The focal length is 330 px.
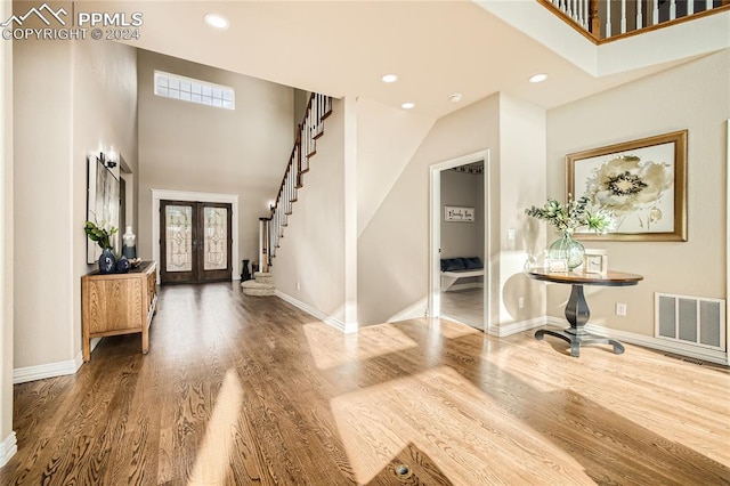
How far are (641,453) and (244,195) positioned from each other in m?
8.65

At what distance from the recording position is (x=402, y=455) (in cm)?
166

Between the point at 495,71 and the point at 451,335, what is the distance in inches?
109

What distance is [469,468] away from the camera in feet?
5.14

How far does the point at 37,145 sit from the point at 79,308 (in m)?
1.32

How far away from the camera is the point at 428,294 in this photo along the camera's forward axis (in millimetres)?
4566

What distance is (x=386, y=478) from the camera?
150 centimetres

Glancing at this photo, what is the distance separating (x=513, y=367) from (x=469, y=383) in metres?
0.57

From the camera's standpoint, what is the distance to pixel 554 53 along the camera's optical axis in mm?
2842

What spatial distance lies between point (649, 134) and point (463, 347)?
2816 millimetres

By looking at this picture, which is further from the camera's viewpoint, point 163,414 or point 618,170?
point 618,170

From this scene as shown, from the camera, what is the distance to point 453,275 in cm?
668

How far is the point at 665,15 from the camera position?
3.63 m

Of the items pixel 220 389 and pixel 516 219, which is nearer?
pixel 220 389

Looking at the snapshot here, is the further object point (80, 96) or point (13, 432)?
point (80, 96)

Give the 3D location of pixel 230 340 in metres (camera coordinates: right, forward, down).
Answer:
(-1.43, 3.47, 1.04)

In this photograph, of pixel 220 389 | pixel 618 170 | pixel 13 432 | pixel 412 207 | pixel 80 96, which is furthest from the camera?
pixel 412 207

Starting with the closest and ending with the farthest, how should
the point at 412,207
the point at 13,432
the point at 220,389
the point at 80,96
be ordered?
the point at 13,432
the point at 220,389
the point at 80,96
the point at 412,207

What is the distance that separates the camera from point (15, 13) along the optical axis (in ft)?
8.00

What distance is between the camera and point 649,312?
3254 mm

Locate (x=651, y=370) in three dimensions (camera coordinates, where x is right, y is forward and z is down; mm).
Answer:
(2381, 2703, 1055)

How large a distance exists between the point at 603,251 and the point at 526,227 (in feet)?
2.65

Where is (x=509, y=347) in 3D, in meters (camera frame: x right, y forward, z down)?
(1.45, 3.28, 1.05)
